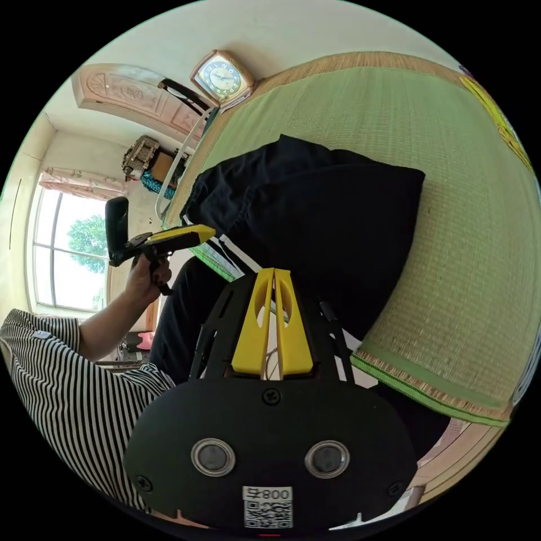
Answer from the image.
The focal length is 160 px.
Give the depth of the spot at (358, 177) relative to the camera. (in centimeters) 15.6 centimeters.
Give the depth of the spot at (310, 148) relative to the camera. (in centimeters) 20.5 centimeters.
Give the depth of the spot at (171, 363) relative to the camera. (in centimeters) 25.9 centimeters.
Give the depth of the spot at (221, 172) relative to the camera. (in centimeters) 35.6 centimeters.
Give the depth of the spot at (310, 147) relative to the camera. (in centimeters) 20.5 centimeters.
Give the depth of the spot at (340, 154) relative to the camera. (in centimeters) 17.7 centimeters.
